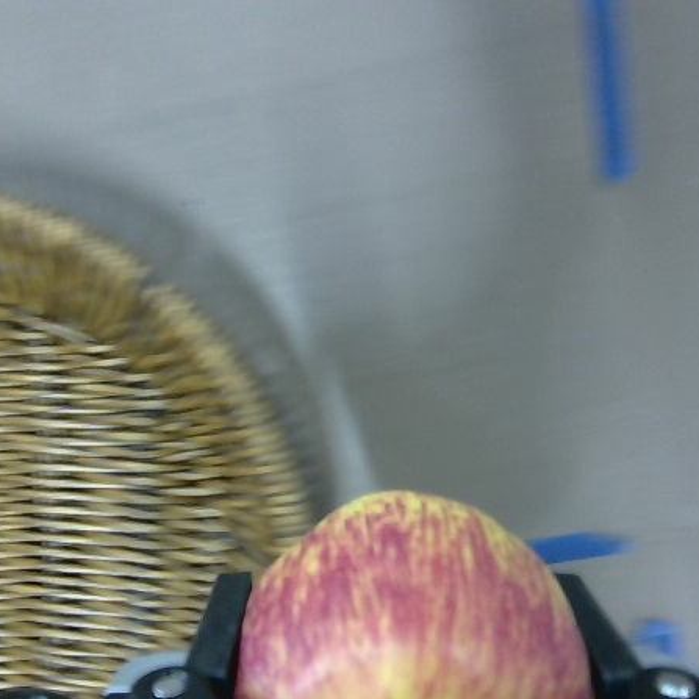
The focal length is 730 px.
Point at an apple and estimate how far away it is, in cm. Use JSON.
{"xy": [410, 626], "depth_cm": 11.0}
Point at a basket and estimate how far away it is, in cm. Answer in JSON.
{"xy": [52, 452], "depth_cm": 25.5}
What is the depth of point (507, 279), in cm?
23.6
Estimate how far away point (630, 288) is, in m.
0.234
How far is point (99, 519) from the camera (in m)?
0.258
